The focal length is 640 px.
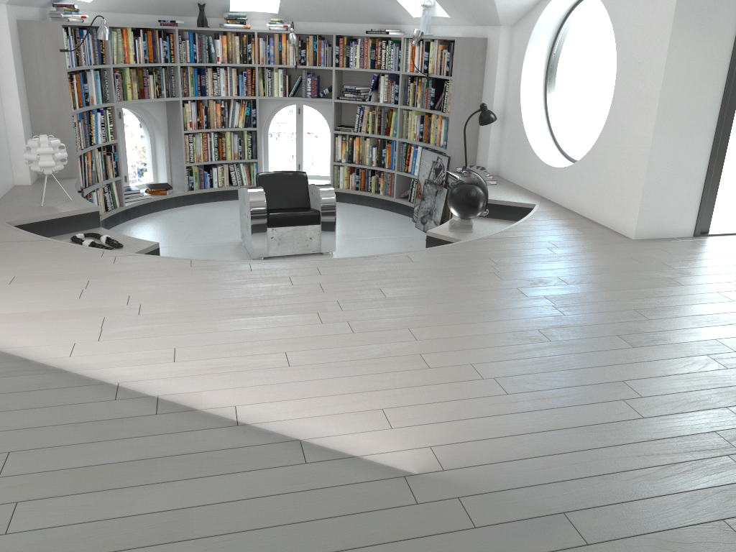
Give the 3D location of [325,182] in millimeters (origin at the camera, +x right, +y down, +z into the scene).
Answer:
(-569, -993, 8470)

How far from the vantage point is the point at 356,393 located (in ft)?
8.26

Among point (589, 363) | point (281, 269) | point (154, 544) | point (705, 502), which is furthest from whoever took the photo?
point (281, 269)

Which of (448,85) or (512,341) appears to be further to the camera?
(448,85)

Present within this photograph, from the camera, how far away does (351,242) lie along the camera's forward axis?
6.61 metres

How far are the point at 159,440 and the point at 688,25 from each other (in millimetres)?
4093

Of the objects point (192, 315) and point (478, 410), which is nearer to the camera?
point (478, 410)

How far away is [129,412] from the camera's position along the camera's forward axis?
233 centimetres

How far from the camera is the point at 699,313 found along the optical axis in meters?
3.40

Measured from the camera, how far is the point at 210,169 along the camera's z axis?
310 inches

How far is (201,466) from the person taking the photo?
81.2 inches

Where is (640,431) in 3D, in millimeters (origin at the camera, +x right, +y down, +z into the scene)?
(998, 641, 2337)

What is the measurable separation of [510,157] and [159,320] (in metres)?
4.33

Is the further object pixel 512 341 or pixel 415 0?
pixel 415 0

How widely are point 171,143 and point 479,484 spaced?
6628 millimetres

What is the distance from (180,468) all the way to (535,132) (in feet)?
16.4

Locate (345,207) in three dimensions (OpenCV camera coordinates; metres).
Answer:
(-0.28, -0.62, 7.95)

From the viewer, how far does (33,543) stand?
1.73 m

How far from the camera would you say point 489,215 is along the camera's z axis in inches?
226

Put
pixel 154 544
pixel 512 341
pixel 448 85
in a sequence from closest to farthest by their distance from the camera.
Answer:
1. pixel 154 544
2. pixel 512 341
3. pixel 448 85

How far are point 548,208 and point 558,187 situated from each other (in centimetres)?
29

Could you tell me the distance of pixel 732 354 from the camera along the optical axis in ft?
9.69

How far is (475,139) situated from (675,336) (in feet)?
13.3
